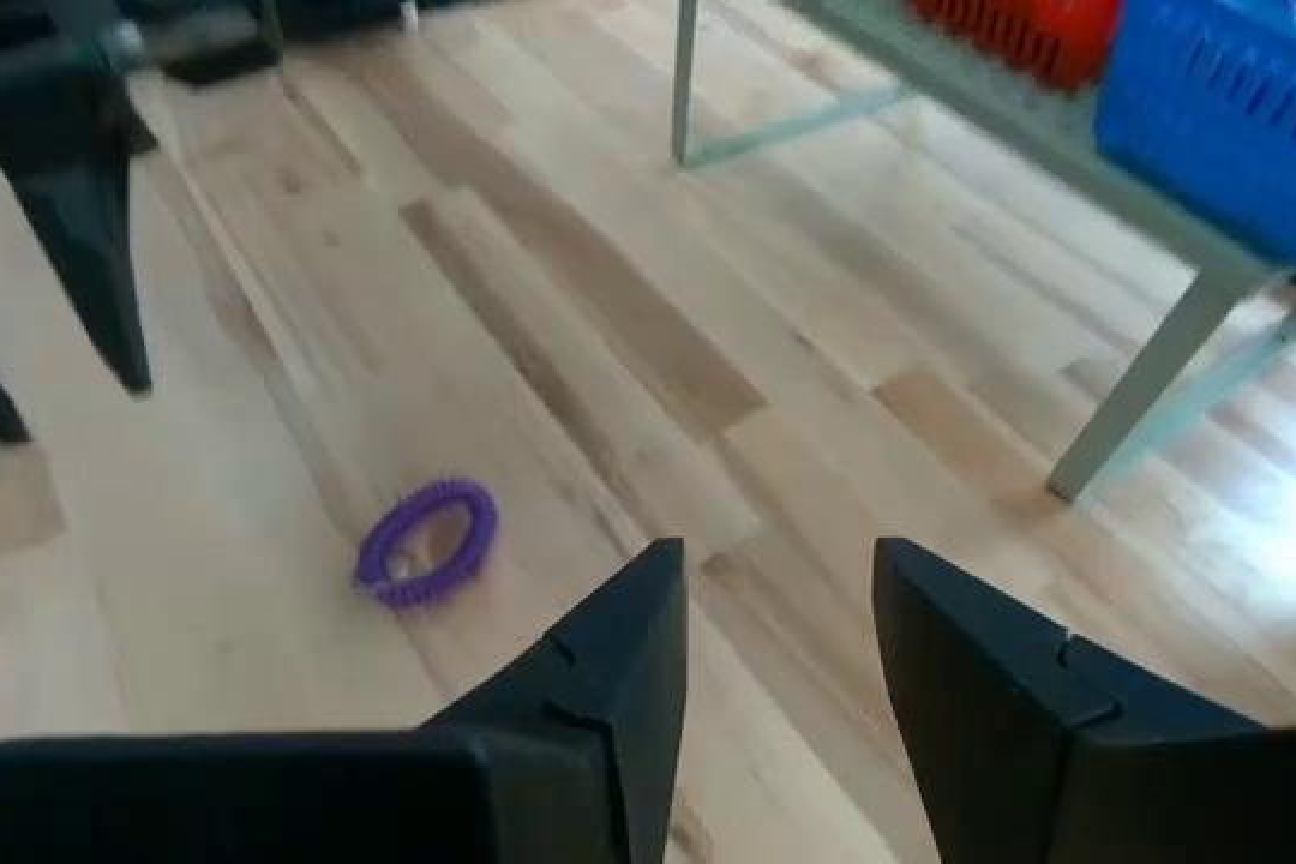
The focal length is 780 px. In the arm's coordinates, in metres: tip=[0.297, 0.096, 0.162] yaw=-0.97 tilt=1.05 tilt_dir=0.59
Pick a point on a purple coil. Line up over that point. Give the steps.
Purple coil: pixel (452, 493)
Spot straight below the gripper: (744, 841)
Offset right in the image ≈ -0.116 m
Offset up in the image ≈ 0.123 m
Image right, in the arm's axes = (cos(yaw), sin(yaw)) = (cos(-0.97), sin(-0.97)) = (0.565, -0.825)
Image up, in the arm's axes = (-sin(yaw), cos(yaw)) = (0.825, 0.565)
Move = offset right × image right + offset up × image up = -0.116 × (0.565, -0.825) + 0.123 × (0.825, 0.565) = (0.036, 0.165) m
Target = tip + move = (0.297, 0.096) + (0.036, 0.165) = (0.333, 0.261) m
Distance to move = √(0.036² + 0.165²) = 0.169 m
Lined up before moving (within 0.02 m)? 0.169 ≥ 0.02, so no
